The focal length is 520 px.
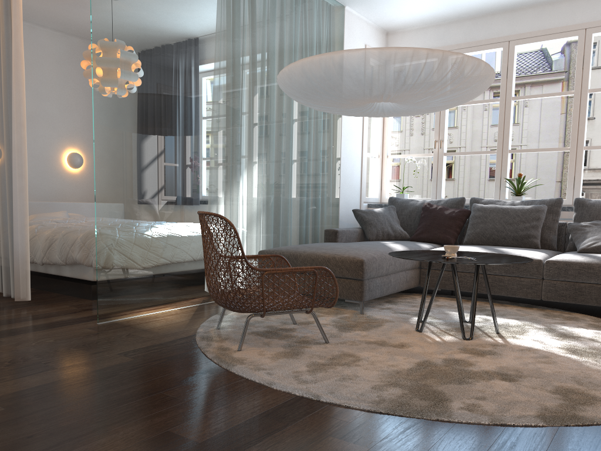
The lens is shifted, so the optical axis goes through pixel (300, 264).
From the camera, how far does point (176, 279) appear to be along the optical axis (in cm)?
373

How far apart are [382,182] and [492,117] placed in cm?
5831

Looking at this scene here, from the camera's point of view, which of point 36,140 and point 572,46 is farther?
point 572,46

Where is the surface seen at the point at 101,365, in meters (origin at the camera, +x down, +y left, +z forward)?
(0.47, 0.93, 2.41)

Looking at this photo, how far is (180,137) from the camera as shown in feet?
12.0

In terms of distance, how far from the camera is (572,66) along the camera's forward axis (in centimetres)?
5262

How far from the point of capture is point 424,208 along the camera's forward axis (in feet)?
17.0

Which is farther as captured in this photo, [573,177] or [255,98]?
[573,177]

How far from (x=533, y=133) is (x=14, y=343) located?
61.0 meters

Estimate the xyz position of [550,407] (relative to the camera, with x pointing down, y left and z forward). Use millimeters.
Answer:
(544, -948, 1971)

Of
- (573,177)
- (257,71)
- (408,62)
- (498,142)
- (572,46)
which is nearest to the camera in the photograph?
(408,62)

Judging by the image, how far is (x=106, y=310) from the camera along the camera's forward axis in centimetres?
328

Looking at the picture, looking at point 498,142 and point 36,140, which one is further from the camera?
point 36,140

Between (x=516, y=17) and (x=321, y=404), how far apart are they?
4.90m

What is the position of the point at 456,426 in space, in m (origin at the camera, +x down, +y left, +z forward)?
(0.56, -0.54, 1.81)

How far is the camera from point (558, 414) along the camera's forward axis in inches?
75.2

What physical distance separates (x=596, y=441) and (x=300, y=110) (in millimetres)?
3804

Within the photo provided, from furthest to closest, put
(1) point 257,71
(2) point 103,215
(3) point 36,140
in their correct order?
(3) point 36,140, (1) point 257,71, (2) point 103,215

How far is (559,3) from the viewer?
499 cm

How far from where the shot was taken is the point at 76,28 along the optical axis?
610 centimetres

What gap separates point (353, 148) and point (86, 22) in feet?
11.0

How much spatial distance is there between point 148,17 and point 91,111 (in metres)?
3.72

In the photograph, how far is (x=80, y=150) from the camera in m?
6.57
